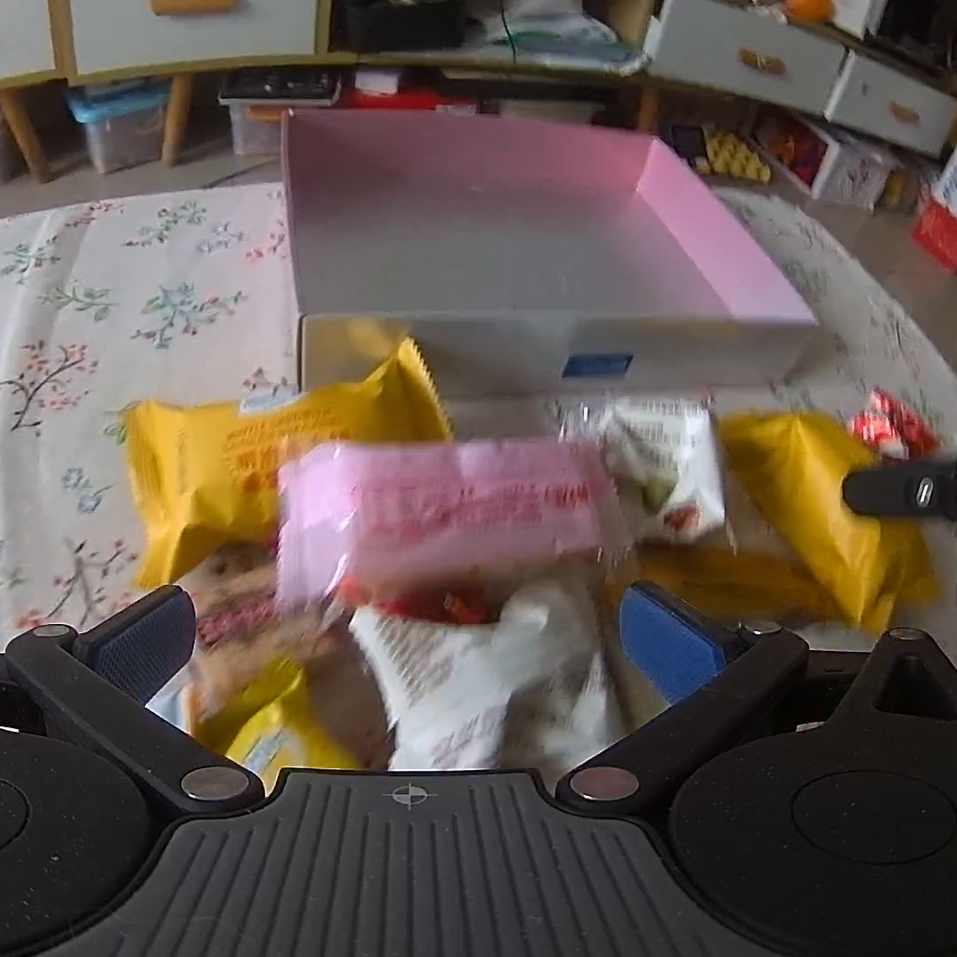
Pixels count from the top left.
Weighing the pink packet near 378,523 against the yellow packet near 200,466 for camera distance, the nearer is the pink packet.
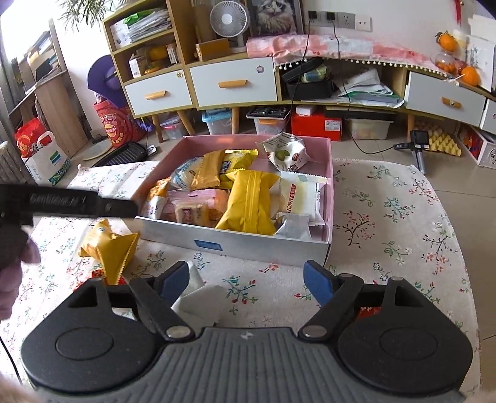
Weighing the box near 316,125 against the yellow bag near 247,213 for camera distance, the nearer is the yellow bag.
